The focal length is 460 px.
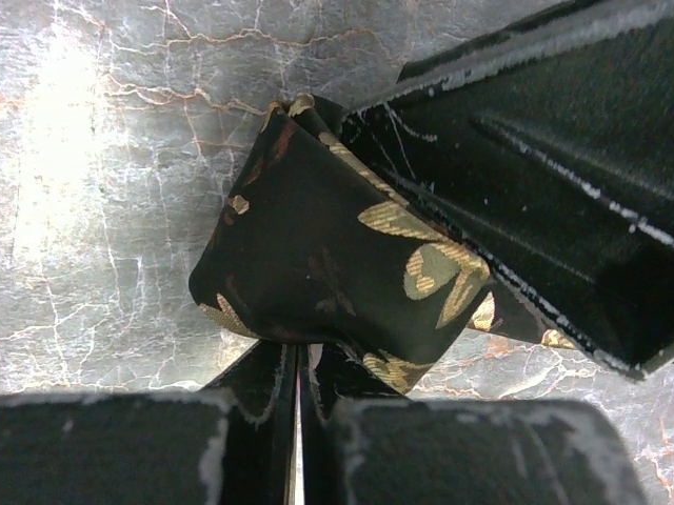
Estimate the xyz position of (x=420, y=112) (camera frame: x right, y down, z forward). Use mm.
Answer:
(18, -30, 98)

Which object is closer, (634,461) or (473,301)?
(473,301)

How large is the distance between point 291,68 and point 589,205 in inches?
3.32

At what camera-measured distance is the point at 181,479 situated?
0.03m

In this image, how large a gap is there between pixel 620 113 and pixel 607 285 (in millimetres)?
32

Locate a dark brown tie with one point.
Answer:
[314,263]

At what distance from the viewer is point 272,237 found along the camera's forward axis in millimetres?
99

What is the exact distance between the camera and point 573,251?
9.2 cm

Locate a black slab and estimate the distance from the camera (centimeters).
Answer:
(588, 189), 8.4 centimeters

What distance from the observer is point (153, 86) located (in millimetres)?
117

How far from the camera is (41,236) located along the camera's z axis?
119mm

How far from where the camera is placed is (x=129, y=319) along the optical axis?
13.4 cm

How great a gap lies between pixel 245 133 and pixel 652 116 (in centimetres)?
9.4

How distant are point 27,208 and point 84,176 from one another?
0.057ft

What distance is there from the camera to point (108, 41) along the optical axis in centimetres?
11.0

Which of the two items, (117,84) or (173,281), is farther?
(173,281)

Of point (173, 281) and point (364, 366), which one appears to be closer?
point (364, 366)

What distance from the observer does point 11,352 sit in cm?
12.5

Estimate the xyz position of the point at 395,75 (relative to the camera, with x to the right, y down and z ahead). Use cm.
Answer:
(1.7, -5.3, 13.9)
